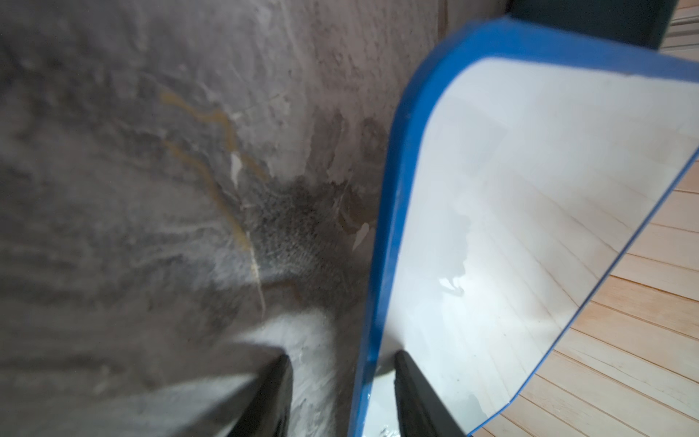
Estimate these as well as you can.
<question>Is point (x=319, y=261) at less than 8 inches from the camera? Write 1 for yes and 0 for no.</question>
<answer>1</answer>
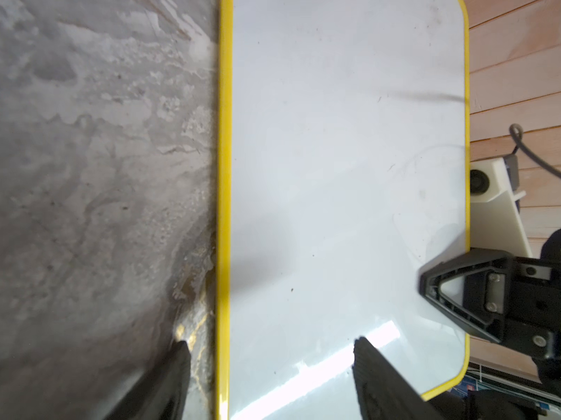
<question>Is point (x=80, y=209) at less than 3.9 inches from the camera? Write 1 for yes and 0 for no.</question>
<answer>1</answer>
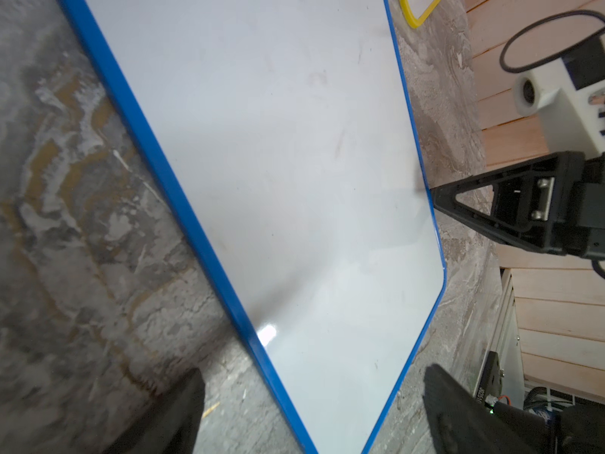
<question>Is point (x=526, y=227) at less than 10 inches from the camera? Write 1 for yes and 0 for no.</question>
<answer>1</answer>
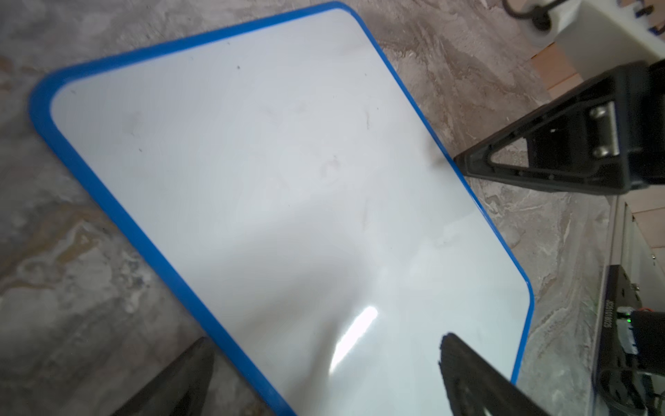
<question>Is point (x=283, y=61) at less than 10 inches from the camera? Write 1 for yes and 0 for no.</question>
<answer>1</answer>
